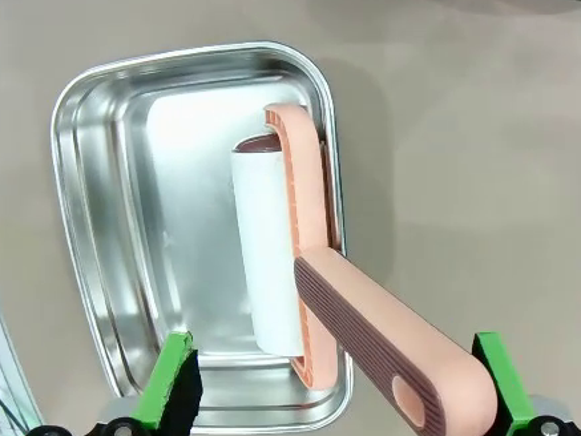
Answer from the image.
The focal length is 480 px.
What depth does the camera see pixel (343, 378) at? Reply in plain English. Answer: Measured from the camera, pixel (343, 378) is 22.2 cm away.
Find the difference in distance from the camera, pixel (28, 251) versus pixel (576, 132). Reply in plain English. Answer: From the camera, pixel (28, 251) is more distant than pixel (576, 132) by 5.4 cm.
Measured from the camera, is pixel (513, 85) farther than pixel (380, 278)? Reply YES or NO. Answer: NO
distance camera pixel (315, 290)
Reply in plain English. Answer: The distance between the lens and pixel (315, 290) is 17.5 cm.
I'd like the distance from the camera to pixel (100, 88). Reply in plain English. Answer: The range from the camera to pixel (100, 88) is 20.8 cm.
Can you estimate how far pixel (343, 378) is from pixel (380, 278)? Reply in plain English. Answer: A string stretched from pixel (380, 278) to pixel (343, 378) would measure 6.4 cm.
